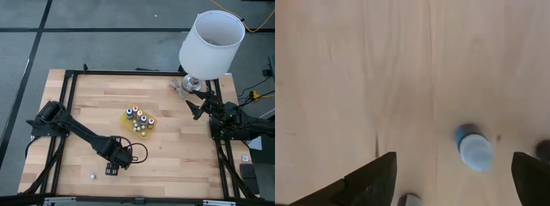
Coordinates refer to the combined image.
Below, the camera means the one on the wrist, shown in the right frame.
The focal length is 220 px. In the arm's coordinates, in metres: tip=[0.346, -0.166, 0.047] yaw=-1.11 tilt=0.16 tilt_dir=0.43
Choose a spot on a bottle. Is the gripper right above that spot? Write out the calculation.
Bottle: at (473, 149)
Where the gripper would land: (442, 137)
Gap right in the picture ≈ 0.017 m
Gap up in the picture ≈ -0.001 m
Picture right, in the arm's axes = (cos(yaw), sin(yaw)) = (cos(-1.11), sin(-1.11)) = (0.445, -0.896)
Picture up, in the arm's axes = (-sin(yaw), cos(yaw)) = (0.896, 0.445)
Move = gap right · picture right + gap up · picture up = 0.017 · (0.445, -0.896) + (-0.001) · (0.896, 0.445) = (0.007, -0.016) m
Target = tip + move = (0.346, -0.166) + (0.007, -0.016) = (0.353, -0.182) m
Distance to move = √(0.007² + (-0.016)²) = 0.017 m
Lined up (within 0.02 m)? 0.017 < 0.02, so yes
